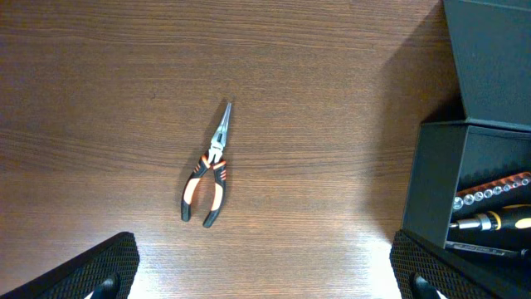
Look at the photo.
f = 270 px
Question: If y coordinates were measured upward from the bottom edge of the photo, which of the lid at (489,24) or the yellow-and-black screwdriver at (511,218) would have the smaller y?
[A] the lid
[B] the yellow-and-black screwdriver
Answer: B

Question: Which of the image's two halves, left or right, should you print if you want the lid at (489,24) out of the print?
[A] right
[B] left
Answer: B

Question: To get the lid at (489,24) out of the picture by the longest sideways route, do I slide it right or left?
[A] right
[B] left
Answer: B

